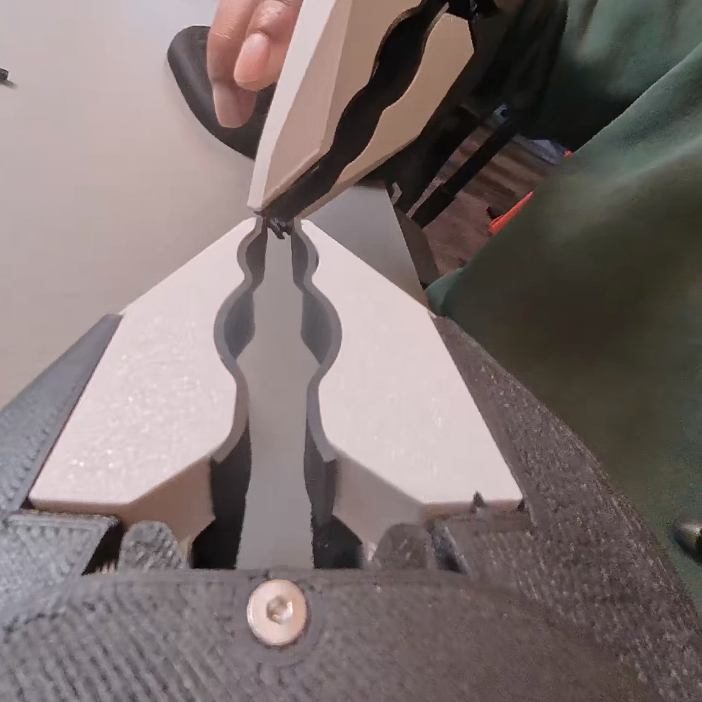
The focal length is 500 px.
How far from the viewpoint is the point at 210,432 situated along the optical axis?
0.074 m

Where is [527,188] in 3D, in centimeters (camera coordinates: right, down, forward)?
(106.4, -103.4, 317.5)

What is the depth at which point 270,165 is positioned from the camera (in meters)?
0.135

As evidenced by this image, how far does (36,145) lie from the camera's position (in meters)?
0.194

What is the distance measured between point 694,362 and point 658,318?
0.023 metres

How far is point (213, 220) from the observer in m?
0.242

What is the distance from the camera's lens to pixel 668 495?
0.224 metres

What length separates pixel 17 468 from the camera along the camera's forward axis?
66 millimetres

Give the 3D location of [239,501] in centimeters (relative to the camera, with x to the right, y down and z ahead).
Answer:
(-4.0, 5.0, 17.6)

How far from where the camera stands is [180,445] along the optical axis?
0.071 m

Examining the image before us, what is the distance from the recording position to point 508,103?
37.6cm

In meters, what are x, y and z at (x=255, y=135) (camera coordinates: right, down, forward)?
(-0.060, -0.132, 0.284)

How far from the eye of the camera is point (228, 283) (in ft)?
0.332
